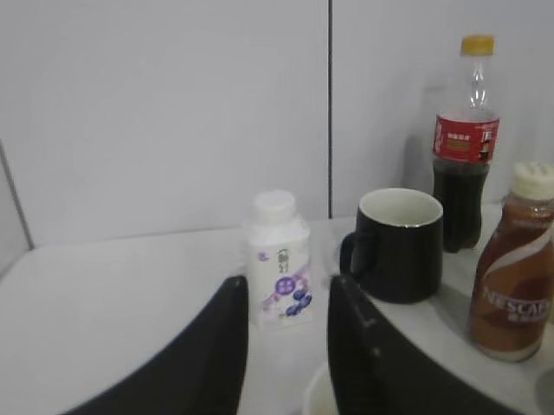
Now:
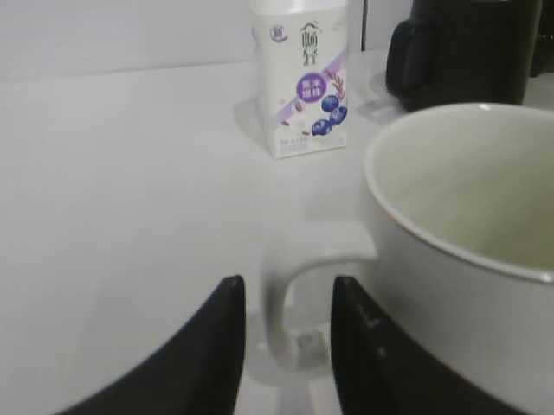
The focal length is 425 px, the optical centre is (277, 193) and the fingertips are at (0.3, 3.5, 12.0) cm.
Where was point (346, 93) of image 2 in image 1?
[310, 287]
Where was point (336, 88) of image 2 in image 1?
[303, 285]
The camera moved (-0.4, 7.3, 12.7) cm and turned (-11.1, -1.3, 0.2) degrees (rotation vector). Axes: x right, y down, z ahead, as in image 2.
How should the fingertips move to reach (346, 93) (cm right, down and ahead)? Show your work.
In image 1: (310, 287)
Lens distortion: small
Without the rotation = (310, 287) rotated by (11.1, 1.3, -0.2) degrees = (319, 203)
Parallax in y = 203 - 93 = 110 px
Pixels from centre = 203 - 193 = 10 px
Depth = (focal length * move down - pixels from centre * move ahead) / parallax = (425 * 7.3 - 10 * 12.7) / 110 = (3102.5 - 127) / 110 = 2975.5 / 110 = 27.1 cm
Right of the camera = (x - centre x) * depth / focal length = (346 - 277) * 27.1 / 425 = 4.4 cm
Down from the camera = (y - centre y) * depth / focal length = (93 - 193) * 27.1 / 425 = -6.4 cm
Offset = (right, down, depth) - fingertips = (4.4, -6.4, 27.1) - (0.3, 3.5, 12.0) = (4.1, -9.9, 15.1) cm
Between the fingers? no
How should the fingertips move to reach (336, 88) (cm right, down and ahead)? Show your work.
In image 1: (303, 285)
Lens distortion: small
Without the rotation = (303, 285) rotated by (11.1, 1.3, -0.2) degrees = (312, 201)
Parallax in y = 201 - 88 = 113 px
Pixels from centre = 201 - 193 = 8 px
Depth = (focal length * move down - pixels from centre * move ahead) / parallax = (425 * 7.3 - 8 * 12.7) / 113 = (3102.5 - 101.6) / 113 = 3000.9 / 113 = 26.6 cm
Right of the camera = (x - centre x) * depth / focal length = (336 - 277) * 26.6 / 425 = 3.7 cm
Down from the camera = (y - centre y) * depth / focal length = (88 - 193) * 26.6 / 425 = -6.6 cm
Offset = (right, down, depth) - fingertips = (3.7, -6.6, 26.6) - (0.3, 3.5, 12.0) = (3.4, -10.1, 14.6) cm
Between the fingers? no
